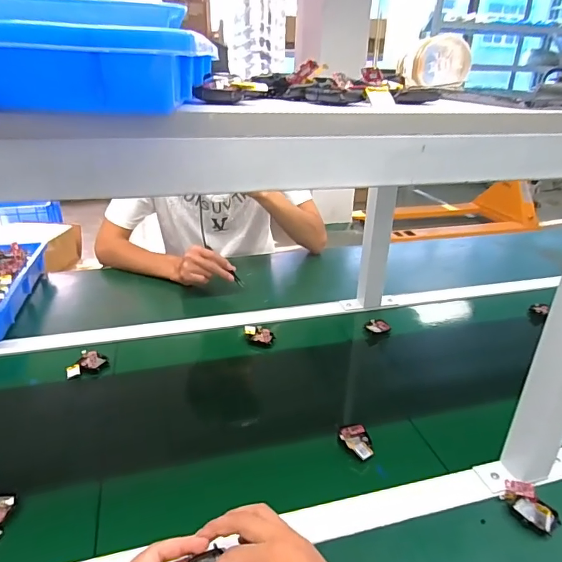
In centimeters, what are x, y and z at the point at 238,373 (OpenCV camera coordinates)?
(-10.6, 23.1, 110.6)

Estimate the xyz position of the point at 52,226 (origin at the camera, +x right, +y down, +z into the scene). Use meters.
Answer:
(-1.261, -0.297, 2.440)

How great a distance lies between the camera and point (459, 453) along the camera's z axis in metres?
0.555

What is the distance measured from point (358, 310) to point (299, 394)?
316mm

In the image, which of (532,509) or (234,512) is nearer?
(234,512)

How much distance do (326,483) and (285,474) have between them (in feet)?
0.179

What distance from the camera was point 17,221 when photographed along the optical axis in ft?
7.922

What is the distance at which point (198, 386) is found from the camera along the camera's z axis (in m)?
1.100

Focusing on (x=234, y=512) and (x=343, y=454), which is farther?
(x=343, y=454)

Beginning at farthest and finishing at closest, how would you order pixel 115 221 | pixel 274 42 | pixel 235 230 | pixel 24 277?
1. pixel 235 230
2. pixel 115 221
3. pixel 24 277
4. pixel 274 42

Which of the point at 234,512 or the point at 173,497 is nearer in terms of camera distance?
the point at 234,512

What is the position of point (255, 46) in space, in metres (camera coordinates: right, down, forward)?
(-0.030, -0.274, 0.516)

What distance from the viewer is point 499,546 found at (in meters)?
0.452

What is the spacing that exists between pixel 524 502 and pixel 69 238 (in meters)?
2.380

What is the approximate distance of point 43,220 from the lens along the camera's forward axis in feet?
8.215

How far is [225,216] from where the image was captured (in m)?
1.098

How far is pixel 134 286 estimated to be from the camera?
96.0cm

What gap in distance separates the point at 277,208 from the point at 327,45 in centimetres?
192.2

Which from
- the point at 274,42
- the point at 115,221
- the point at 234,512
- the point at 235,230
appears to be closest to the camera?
the point at 234,512

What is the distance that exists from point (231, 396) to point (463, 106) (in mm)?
889

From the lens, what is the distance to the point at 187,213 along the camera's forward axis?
108.7 cm

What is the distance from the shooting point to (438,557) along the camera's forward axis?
0.445m

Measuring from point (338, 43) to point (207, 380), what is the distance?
2143 millimetres
